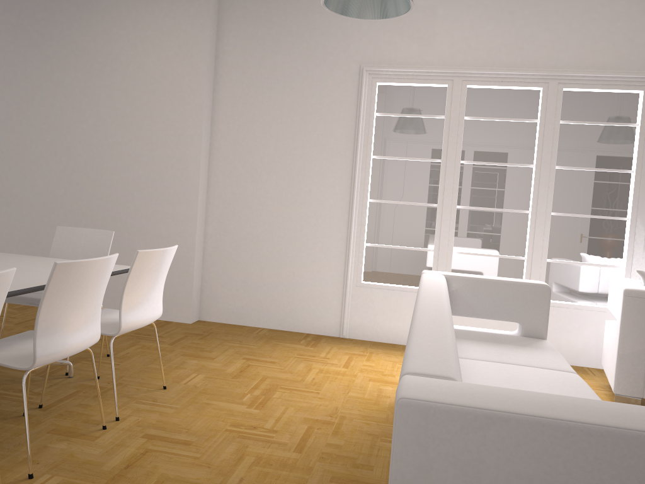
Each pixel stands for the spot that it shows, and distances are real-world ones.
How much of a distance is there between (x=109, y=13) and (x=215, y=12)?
104 centimetres

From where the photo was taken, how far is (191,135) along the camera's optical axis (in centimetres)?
527

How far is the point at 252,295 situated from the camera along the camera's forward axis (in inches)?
213

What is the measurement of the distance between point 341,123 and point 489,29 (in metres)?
1.53

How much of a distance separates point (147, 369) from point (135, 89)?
2.81 meters

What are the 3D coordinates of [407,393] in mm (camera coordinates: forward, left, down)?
(1244, -189, 364)

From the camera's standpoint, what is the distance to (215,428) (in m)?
3.01

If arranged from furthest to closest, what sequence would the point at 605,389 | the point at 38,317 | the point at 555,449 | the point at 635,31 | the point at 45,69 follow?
the point at 45,69 → the point at 635,31 → the point at 605,389 → the point at 38,317 → the point at 555,449

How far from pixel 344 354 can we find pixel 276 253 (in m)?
1.23

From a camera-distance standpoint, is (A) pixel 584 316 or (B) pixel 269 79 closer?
(A) pixel 584 316

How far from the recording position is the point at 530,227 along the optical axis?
16.0ft

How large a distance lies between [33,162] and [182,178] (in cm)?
163

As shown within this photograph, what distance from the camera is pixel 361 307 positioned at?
5192 millimetres

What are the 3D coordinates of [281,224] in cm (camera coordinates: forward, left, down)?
(531, 39, -5)

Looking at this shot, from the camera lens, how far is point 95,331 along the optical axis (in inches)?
109

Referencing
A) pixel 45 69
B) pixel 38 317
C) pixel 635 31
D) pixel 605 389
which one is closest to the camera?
pixel 38 317

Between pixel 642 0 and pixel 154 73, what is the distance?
14.2 feet

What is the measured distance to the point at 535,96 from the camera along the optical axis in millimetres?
4870

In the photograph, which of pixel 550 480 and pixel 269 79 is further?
pixel 269 79

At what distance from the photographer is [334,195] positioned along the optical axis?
5.20m

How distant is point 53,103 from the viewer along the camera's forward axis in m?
5.54

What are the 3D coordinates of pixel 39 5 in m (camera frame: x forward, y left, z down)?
(5.53, 2.80, -2.22)

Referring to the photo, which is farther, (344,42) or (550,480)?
(344,42)
